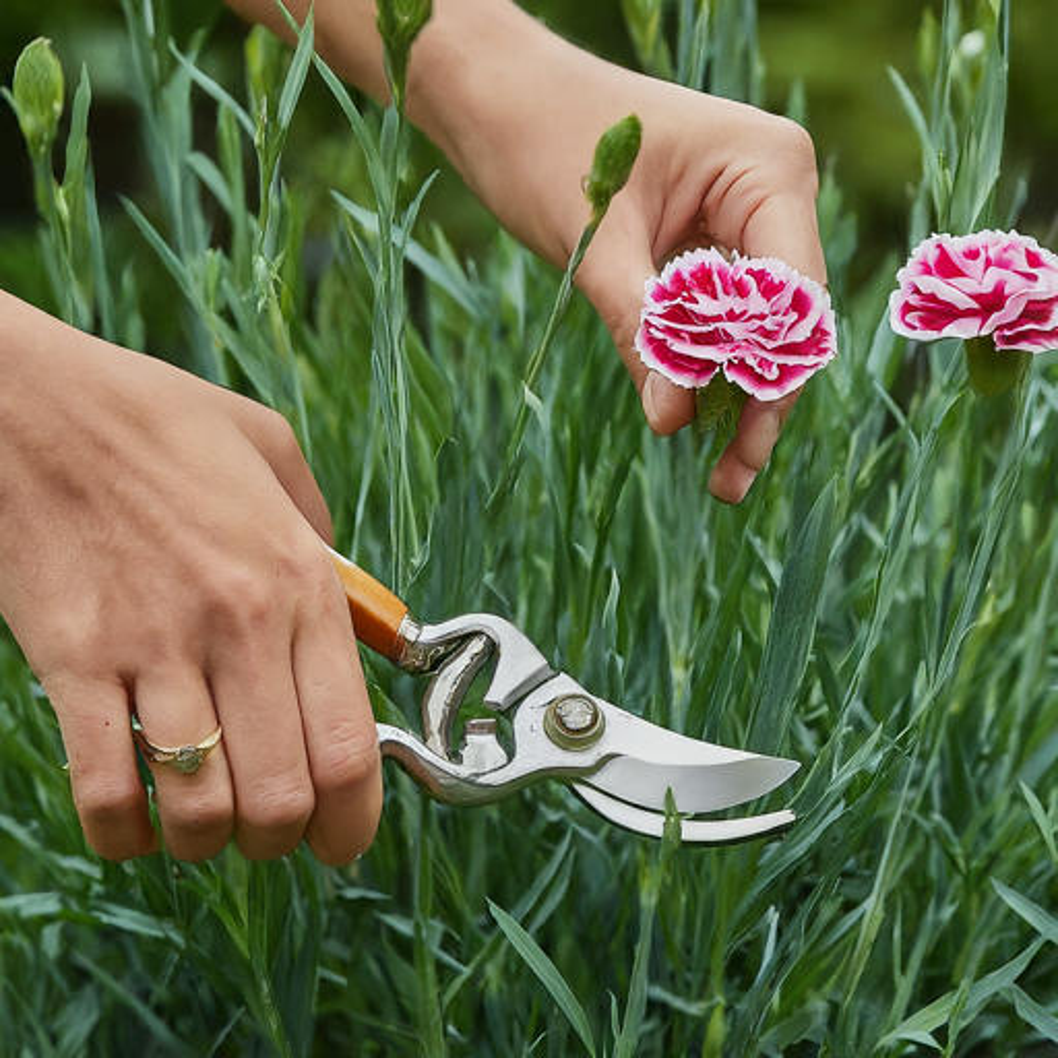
Calculate the distance from pixel x=726, y=486 to the pruning shears @ x=550, y=730.
(A) 13.3 centimetres
(B) 8.6 centimetres
(C) 20.5 centimetres
(D) 5.5 centimetres
Answer: B
What's the range from the camera to the white and pink carnation @ x=736, y=323?
(A) 28.4 centimetres
(B) 57.2 centimetres
Answer: B
Can you estimate how far the gold ring @ x=178, y=753 is from the white and pink carnation @ x=736, y=323?
(A) 18.3 centimetres
(B) 9.5 centimetres
Answer: A
Depth to the orange handle grip, please.
(A) 33.2 centimetres
(B) 58.2 centimetres
Answer: B
Depth-wise, pixel x=980, y=164 or pixel x=116, y=763: which comes first?
(A) pixel x=116, y=763
(B) pixel x=980, y=164
Answer: A
Are the camera and the gold ring @ x=178, y=753 separated by more than 20 centimetres?
(A) No
(B) Yes
Answer: B
Estimate how far from the lens the curved steel blade @ x=641, y=757 is.
(A) 178.7 centimetres
(B) 58.8 centimetres
(C) 102.5 centimetres
Answer: B
